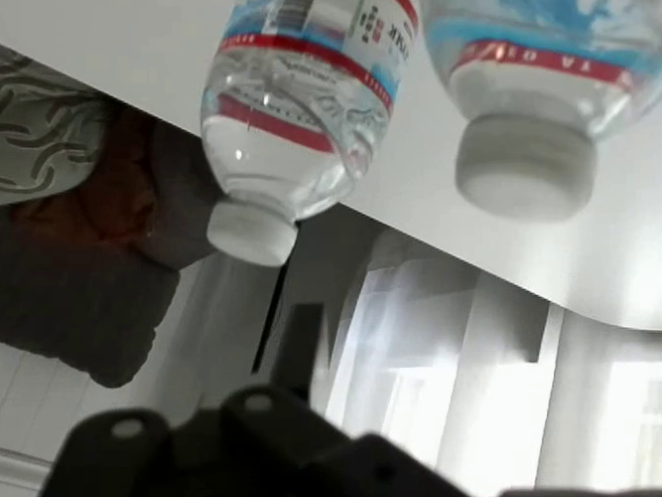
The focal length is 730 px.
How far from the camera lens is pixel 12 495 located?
146.4 centimetres

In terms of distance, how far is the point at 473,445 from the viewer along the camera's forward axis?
100.1 cm

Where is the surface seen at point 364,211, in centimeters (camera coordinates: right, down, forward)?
(3.5, -3.7, 73.0)

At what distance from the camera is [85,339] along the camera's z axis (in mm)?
1319

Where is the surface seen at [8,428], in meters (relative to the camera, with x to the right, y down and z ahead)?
(-0.621, 0.349, 1.472)

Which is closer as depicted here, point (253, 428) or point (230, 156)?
point (253, 428)

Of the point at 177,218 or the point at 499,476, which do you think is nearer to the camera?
the point at 499,476

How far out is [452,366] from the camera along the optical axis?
1123mm

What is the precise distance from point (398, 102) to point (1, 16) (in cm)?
32.4

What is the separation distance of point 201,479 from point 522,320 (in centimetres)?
93.5

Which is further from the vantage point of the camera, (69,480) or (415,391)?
(415,391)

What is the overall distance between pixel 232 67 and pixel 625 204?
41.1 cm

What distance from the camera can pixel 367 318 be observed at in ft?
4.418

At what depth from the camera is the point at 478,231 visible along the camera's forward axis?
68.7 centimetres

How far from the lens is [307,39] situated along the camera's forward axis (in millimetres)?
231

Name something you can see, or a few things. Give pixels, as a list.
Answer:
- cap (527, 166)

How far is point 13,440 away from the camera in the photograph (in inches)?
58.03

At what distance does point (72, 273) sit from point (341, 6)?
114.1 cm
